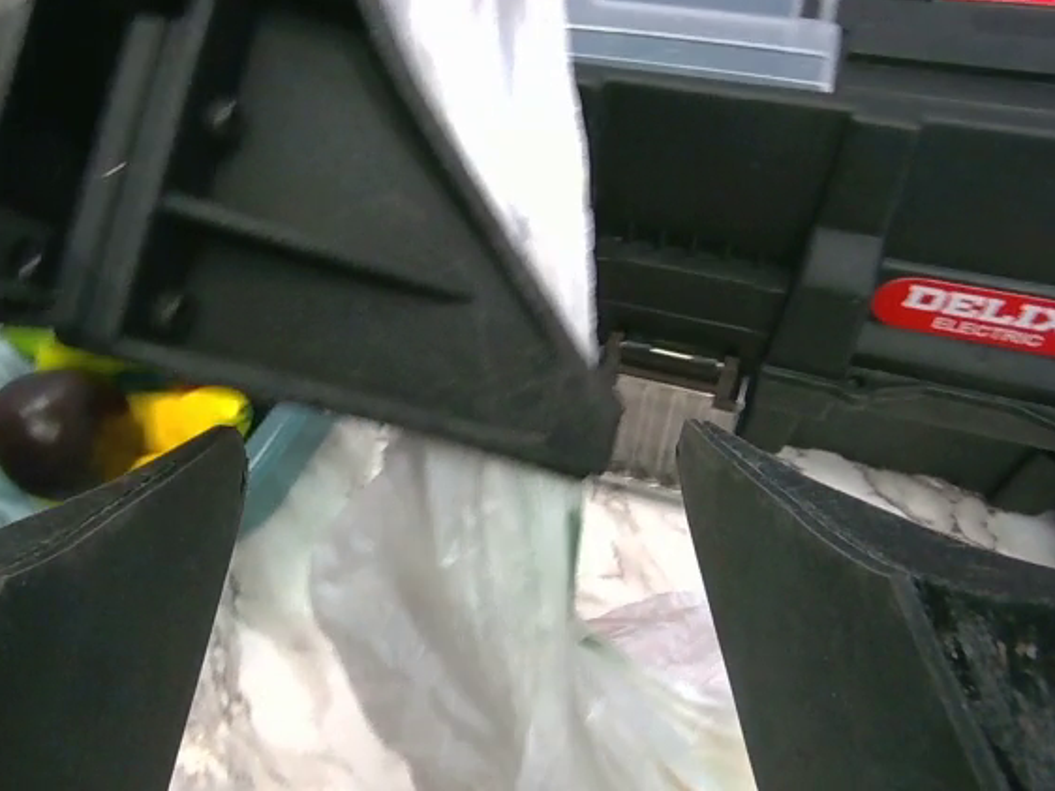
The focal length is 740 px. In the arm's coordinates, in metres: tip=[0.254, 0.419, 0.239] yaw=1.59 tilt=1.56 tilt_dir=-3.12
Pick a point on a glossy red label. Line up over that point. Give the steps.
Glossy red label: pixel (965, 312)
Where the gripper would land: (459, 441)
Error right in the picture ≈ 0.169 m
Error up in the picture ≈ 0.092 m
Picture right, in the arm's axes = (cos(yaw), sin(yaw)) = (cos(1.59), sin(1.59)) = (-0.019, 1.000)
Picture up, in the arm's axes = (-sin(yaw), cos(yaw)) = (-1.000, -0.019)
Move = error right * picture right + error up * picture up = 0.169 * (-0.019, 1.000) + 0.092 * (-1.000, -0.019) = (-0.095, 0.167) m
Target = tip + move = (0.254, 0.419) + (-0.095, 0.167) = (0.159, 0.586) m
Distance to move = sqrt((-0.095)^2 + 0.167^2) = 0.192 m
Lined up before the move (within 0.02 m)? 0.192 >= 0.02, so no
